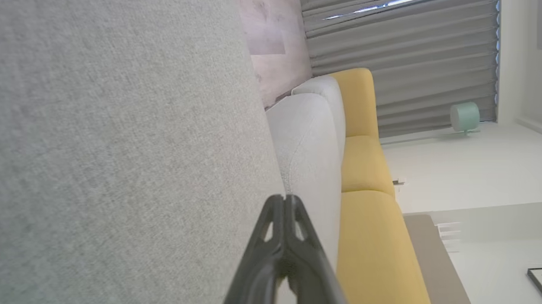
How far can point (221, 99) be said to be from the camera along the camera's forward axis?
26.4 cm

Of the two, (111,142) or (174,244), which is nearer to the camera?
(111,142)

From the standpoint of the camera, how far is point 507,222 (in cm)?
173.5

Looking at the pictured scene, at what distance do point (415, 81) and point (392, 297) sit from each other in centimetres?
306.8

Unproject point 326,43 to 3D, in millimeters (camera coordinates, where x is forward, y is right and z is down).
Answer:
(3480, 657, -1262)

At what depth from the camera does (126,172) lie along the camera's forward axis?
5.91 inches

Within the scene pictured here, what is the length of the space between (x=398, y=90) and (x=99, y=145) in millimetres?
3736

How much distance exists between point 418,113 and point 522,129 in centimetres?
104.3

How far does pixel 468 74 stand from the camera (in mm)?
3212

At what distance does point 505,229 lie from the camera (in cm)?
174.8

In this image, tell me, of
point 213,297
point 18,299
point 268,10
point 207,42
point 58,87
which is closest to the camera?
point 18,299

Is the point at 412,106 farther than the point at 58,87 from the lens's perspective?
Yes

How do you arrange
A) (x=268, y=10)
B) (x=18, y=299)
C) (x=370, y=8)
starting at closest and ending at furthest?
(x=18, y=299), (x=268, y=10), (x=370, y=8)

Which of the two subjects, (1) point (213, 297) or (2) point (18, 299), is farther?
(1) point (213, 297)

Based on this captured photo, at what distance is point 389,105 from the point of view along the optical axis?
3.515 m

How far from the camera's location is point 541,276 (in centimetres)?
141.5

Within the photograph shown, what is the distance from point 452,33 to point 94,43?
383.7 cm

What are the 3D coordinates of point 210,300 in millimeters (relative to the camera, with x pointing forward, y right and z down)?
(195, -42, 105)

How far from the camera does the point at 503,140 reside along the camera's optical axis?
8.899 feet

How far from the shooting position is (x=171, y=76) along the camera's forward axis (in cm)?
19.9

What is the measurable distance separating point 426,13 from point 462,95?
100.6 cm

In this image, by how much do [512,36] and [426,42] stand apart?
0.846 meters

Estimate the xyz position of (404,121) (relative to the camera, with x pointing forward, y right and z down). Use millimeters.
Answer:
(3525, 1639, -378)
